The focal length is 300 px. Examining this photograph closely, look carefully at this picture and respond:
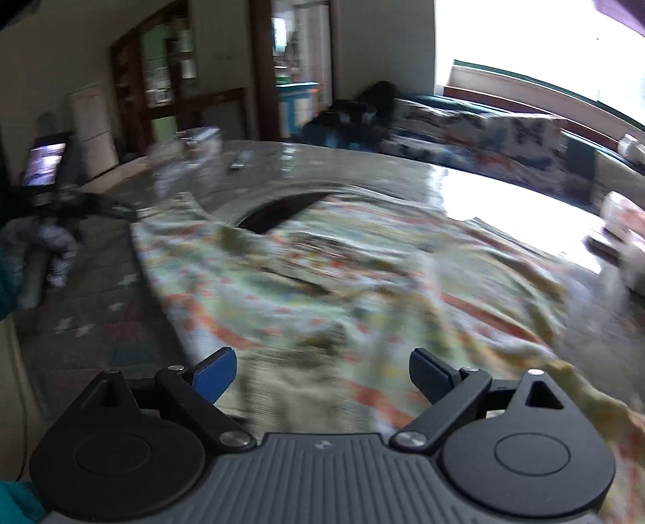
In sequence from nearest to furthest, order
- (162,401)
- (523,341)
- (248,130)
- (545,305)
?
(162,401) < (523,341) < (545,305) < (248,130)

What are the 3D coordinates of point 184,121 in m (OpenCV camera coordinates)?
(-1.486, -1.689, 2.621)

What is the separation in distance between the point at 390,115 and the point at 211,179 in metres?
1.614

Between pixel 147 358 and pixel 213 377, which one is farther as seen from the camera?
pixel 147 358

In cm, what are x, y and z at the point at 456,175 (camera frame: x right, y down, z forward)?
(25.5, -19.8, 50.6)

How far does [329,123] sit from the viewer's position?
143.9 cm

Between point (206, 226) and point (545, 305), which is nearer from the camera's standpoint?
point (545, 305)

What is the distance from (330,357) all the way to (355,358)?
0.055ft

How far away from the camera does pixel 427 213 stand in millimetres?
378

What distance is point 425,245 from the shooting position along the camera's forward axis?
1.034 feet

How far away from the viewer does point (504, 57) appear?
1.669 m

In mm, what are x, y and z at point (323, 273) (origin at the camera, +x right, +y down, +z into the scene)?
(1, -5, 287)

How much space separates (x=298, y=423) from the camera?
162 mm

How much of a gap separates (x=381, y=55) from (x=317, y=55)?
2.500 metres

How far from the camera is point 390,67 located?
5.546 ft

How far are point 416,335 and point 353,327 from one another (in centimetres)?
4.7

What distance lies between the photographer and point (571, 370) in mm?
152

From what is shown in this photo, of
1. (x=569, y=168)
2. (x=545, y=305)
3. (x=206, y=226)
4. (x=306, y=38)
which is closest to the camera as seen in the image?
(x=545, y=305)

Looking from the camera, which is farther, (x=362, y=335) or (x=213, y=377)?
(x=362, y=335)

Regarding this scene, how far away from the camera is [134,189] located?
1.770 feet

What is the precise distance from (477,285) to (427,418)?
230 millimetres

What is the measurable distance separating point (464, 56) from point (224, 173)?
2.617 m

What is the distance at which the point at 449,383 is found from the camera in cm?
9.2
